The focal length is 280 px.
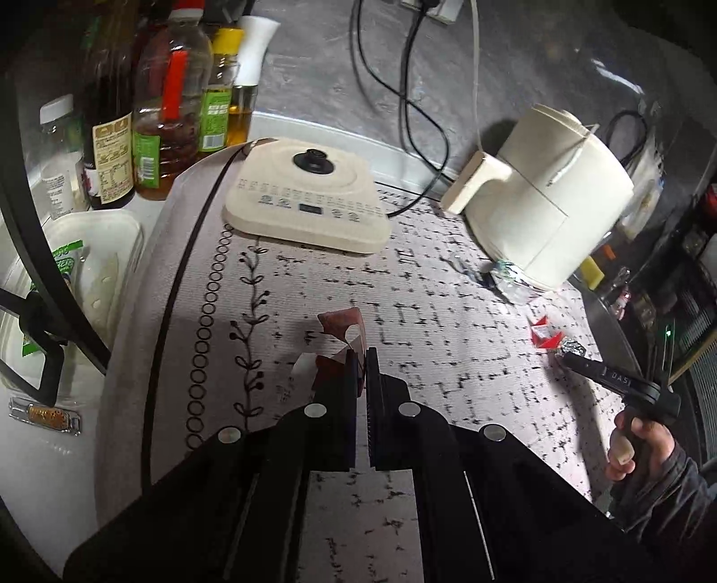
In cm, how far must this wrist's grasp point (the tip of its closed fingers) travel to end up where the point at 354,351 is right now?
0.8

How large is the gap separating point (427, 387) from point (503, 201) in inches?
11.76

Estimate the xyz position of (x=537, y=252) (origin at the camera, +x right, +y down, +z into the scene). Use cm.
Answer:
(25.9, -5.0, 33.6)

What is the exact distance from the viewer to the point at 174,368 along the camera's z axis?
0.477 ft

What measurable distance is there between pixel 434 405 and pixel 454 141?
44.4 centimetres

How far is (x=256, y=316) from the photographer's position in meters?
0.197

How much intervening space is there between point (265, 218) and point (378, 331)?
0.462ft

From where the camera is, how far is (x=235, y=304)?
196mm

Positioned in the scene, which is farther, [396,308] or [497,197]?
[497,197]

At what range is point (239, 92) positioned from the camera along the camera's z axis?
0.891ft

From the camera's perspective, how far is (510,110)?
380 millimetres

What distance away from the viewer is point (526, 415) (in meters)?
0.219

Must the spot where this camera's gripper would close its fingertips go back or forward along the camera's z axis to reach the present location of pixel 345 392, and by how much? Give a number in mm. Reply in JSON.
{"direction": "back", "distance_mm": 41}

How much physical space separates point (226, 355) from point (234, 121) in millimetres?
309

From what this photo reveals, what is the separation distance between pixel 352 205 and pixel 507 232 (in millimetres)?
229

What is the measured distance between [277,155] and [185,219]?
0.157 meters

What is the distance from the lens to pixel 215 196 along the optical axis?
0.866 feet

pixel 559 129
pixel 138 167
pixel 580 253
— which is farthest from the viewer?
pixel 580 253

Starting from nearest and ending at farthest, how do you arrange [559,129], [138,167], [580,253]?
[138,167], [559,129], [580,253]

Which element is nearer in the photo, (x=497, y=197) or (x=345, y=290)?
(x=345, y=290)

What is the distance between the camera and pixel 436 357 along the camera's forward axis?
23.3cm

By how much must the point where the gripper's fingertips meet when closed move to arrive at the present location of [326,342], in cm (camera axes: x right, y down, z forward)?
(-2.4, 0.7, 7.4)

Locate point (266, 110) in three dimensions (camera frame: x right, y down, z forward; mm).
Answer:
(-145, -282, 358)

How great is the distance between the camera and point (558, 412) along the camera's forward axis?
236mm

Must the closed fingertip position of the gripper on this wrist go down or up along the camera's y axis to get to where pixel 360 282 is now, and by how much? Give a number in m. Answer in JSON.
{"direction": "up", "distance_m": 0.039}

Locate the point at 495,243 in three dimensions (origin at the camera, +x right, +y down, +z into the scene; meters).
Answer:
(0.204, -0.065, 0.371)
